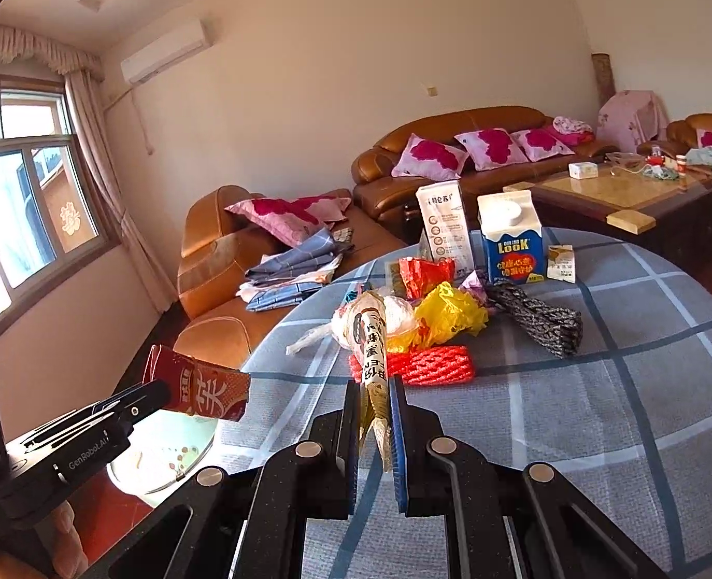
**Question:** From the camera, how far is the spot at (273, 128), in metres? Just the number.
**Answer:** 2.368

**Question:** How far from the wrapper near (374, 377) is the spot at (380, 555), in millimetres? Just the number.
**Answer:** 127

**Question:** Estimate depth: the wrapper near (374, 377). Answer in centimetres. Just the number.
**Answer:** 12.4

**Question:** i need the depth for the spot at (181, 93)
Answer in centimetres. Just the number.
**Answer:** 206.0

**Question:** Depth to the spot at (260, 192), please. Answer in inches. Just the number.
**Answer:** 100.3

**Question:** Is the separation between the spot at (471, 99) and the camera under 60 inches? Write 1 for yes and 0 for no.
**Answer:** 0

